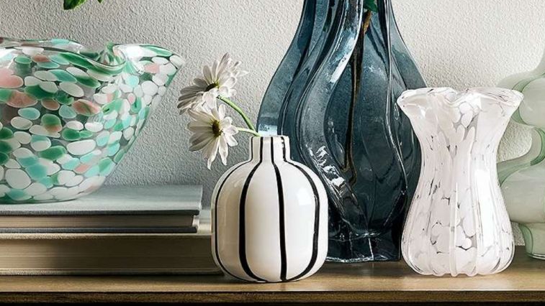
Input: How far away from the viewer does the black and white striped vase at pixel (269, 216) sit? Roughly is fine.
Output: Approximately 4 feet.
Input: narrower than 0.27 feet, the black and white striped vase at pixel (269, 216)? Answer yes or no.
Output: No.
